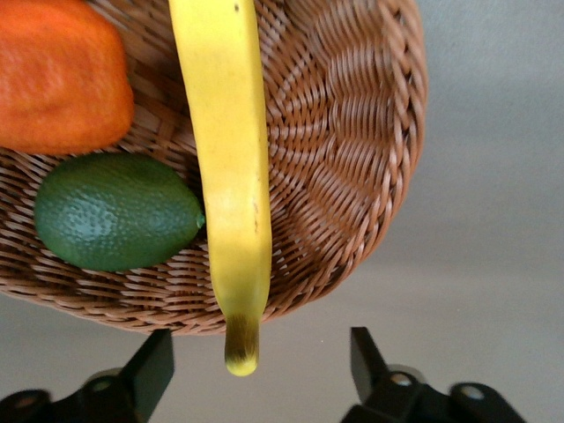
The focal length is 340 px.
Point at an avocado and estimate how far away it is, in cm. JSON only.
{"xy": [115, 211], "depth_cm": 16.6}
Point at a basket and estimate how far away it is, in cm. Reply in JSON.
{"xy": [352, 132], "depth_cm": 18.5}
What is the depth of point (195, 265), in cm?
22.4
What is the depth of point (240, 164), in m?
0.172
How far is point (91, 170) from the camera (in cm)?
16.8
